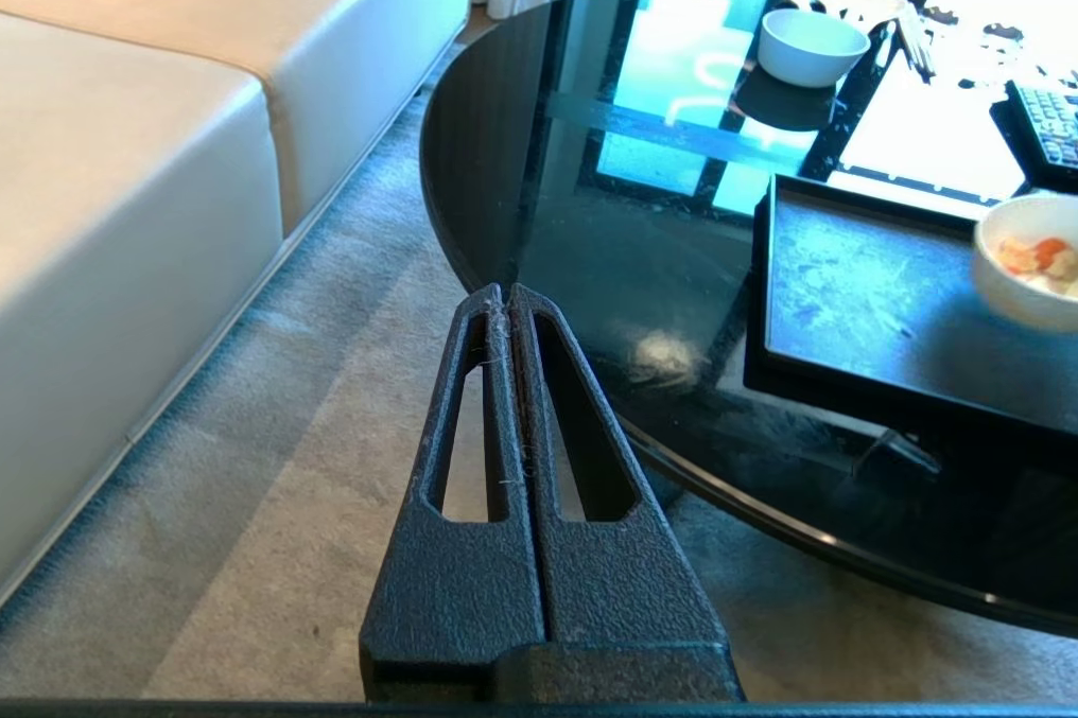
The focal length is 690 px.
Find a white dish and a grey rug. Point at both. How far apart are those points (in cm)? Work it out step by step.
White dish: at (811, 48), depth ~ 85.6 cm
Grey rug: at (193, 597), depth ~ 81.6 cm
Difference in the image plane ~ 101.2 cm
Depth difference = 85.6 - 81.6 = 4.0 cm
Straight-line distance = sqrt(difference in the image plane**2 + depth difference**2) = sqrt(101.2**2 + 4.0**2) = 101.3 cm
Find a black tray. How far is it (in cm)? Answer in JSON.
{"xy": [882, 343], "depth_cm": 52.5}
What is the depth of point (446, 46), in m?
1.557
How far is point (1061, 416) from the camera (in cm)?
48.5
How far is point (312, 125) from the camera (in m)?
0.989
